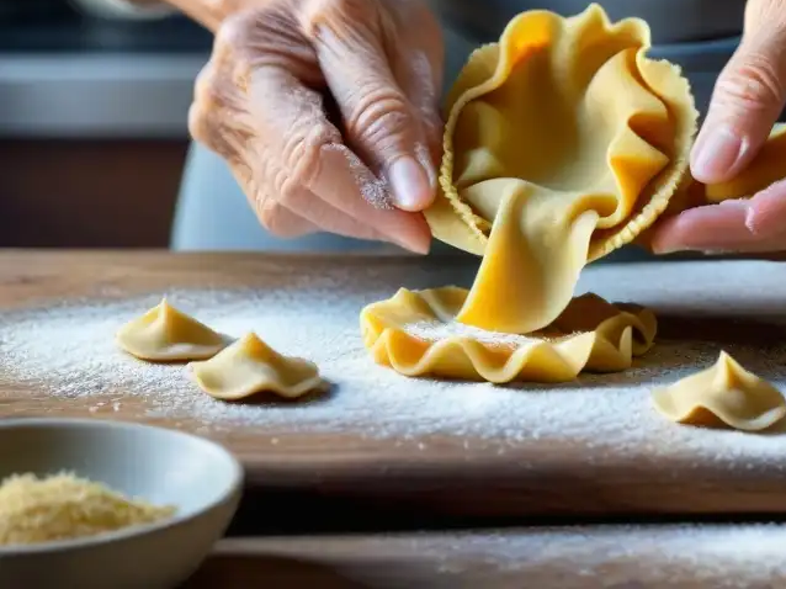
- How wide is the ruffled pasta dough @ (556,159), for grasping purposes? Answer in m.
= 0.082
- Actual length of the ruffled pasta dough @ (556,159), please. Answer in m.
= 0.117
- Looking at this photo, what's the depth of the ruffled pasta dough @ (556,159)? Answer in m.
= 0.864
